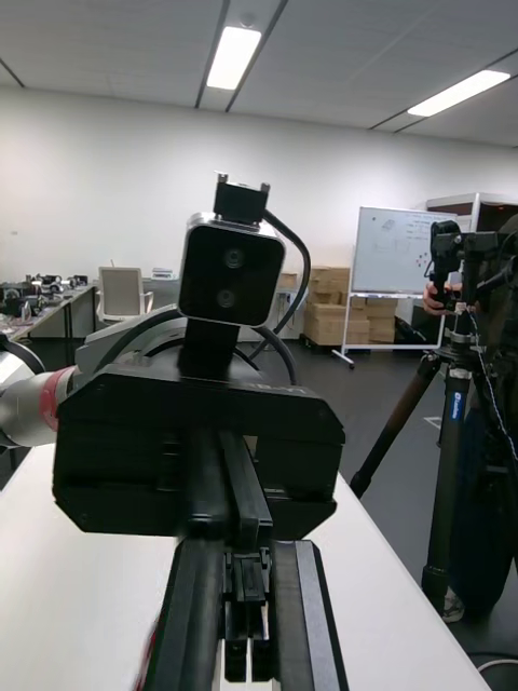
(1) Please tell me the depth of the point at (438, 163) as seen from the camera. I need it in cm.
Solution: The point at (438, 163) sits 556.4 cm from the camera.
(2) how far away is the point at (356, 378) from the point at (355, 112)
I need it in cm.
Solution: Straight-line distance, the point at (355, 112) to the point at (356, 378): 306.6 cm.
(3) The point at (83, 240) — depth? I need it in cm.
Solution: The point at (83, 240) appears at a camera distance of 480.4 cm.
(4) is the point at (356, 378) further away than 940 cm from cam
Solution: No
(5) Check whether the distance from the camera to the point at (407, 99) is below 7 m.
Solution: Yes
